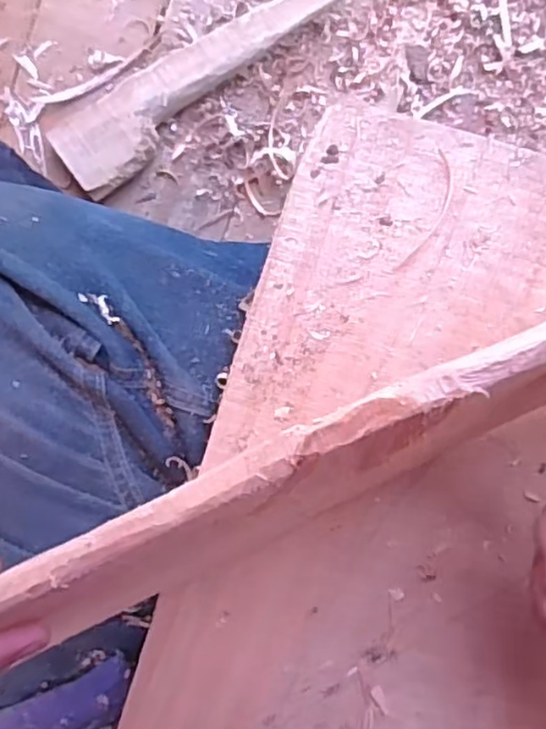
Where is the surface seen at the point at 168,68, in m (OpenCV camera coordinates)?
(-0.071, -0.205, 0.472)

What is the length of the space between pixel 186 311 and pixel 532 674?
0.777ft

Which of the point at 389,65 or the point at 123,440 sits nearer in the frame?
the point at 123,440

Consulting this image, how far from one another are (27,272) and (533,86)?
376mm

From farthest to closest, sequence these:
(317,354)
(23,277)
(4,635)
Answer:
(317,354) > (23,277) > (4,635)

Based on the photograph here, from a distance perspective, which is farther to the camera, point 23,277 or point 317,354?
point 317,354

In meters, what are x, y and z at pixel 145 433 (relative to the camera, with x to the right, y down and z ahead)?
(-0.059, 0.032, 0.328)

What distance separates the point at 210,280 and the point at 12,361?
0.101 meters

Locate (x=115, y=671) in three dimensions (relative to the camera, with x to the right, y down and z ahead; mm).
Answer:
(-76, 150, 348)

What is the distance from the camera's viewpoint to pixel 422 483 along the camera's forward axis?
0.317 meters

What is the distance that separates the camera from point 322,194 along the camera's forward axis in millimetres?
329

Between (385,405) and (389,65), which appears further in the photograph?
(389,65)

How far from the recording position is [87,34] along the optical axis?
488mm

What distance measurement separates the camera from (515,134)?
1.573ft

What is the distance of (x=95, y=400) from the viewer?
0.314m

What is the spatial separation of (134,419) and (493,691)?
8.24 inches

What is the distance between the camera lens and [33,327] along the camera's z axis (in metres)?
0.297

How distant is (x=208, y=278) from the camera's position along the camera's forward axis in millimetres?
348

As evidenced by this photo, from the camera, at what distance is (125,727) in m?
0.325

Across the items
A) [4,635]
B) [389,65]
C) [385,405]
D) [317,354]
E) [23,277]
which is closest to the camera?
[385,405]

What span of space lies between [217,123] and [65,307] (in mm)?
246

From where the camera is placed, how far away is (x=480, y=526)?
315 mm

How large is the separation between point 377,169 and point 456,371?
16.3cm
